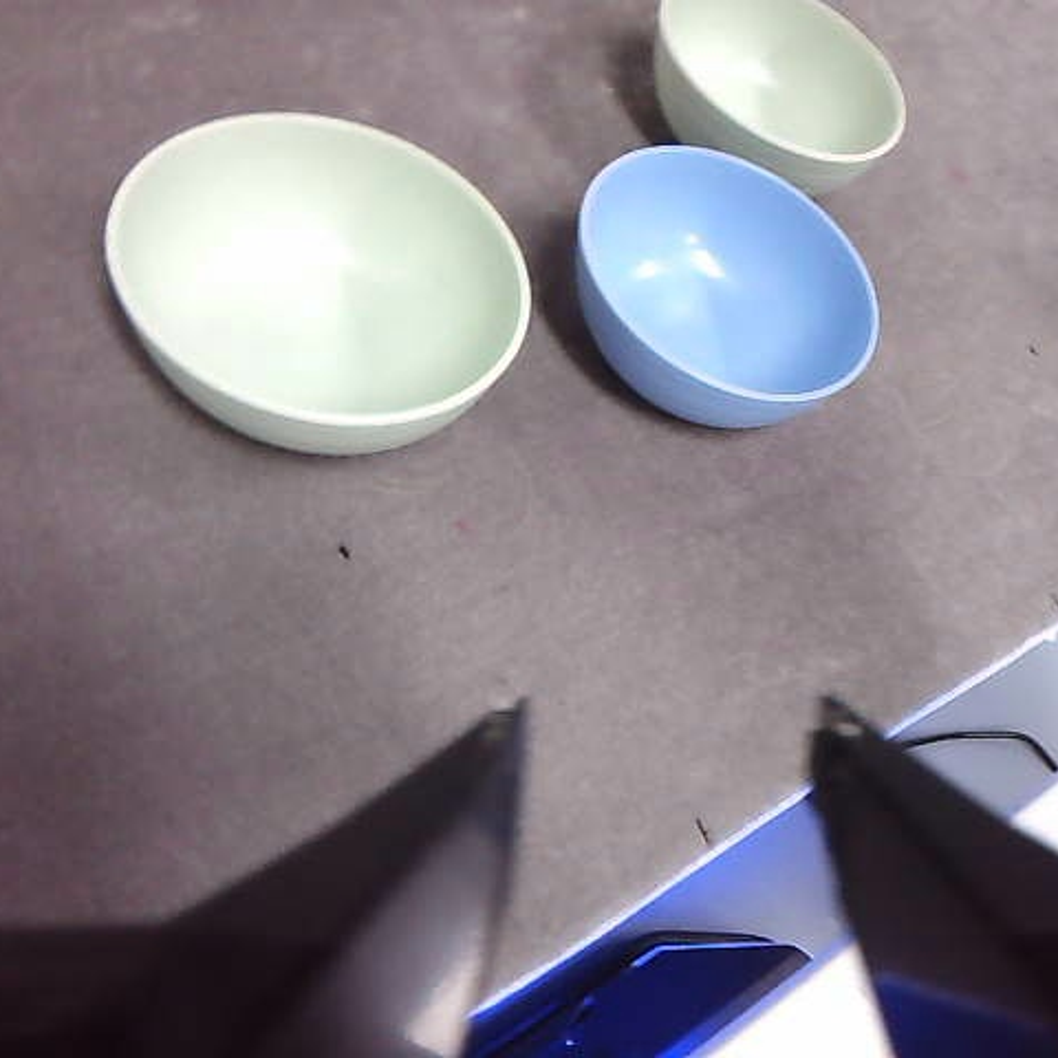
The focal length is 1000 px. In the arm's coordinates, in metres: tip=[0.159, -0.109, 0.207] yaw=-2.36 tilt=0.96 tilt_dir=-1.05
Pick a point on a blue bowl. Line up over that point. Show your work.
Blue bowl: pixel (726, 292)
Going straight down, the gripper lands at: (433, 974)
Offset right in the image ~ 0.101 m
Offset up in the image ~ 0.307 m
Image right, in the arm's axes = (cos(yaw), sin(yaw)) = (cos(-2.36), sin(-2.36)) = (-0.710, -0.704)
Image up, in the arm's axes = (-sin(yaw), cos(yaw)) = (0.704, -0.710)
Move = offset right * image right + offset up * image up = 0.101 * (-0.710, -0.704) + 0.307 * (0.704, -0.710) = (0.144, -0.289) m
Target = tip + move = (0.159, -0.109) + (0.144, -0.289) = (0.303, -0.398) m
Distance to move = sqrt(0.144**2 + (-0.289)**2) = 0.323 m
Lined up before the move (within 0.02 m)? 0.323 >= 0.02, so no
